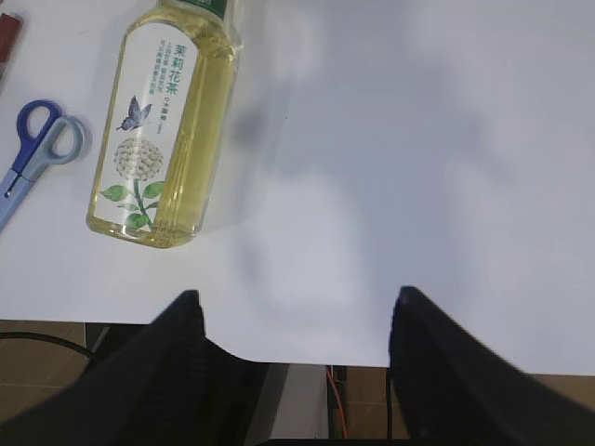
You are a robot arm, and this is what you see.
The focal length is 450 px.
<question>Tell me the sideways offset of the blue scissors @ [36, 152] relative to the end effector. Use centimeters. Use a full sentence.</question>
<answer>Centering the tool tip on the blue scissors @ [36, 152] calls for a sideways translation of 18.0 centimeters left.</answer>
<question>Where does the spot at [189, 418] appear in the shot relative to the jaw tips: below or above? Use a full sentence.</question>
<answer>In the shot, the spot at [189, 418] is below the jaw tips.</answer>
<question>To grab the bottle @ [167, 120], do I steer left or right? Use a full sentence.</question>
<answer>Relative to the end effector, the bottle @ [167, 120] falls on the left.</answer>
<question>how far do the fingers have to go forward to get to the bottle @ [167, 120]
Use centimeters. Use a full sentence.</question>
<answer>The remaining forward travel before the fingers are even with the bottle @ [167, 120] is 16.2 centimeters.</answer>
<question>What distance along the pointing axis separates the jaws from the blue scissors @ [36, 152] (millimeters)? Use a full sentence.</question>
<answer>Looking down the gripper's axis, the fingertips are behind the blue scissors @ [36, 152] by 219 millimeters.</answer>
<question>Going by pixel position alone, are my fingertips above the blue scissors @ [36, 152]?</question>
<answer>No.</answer>
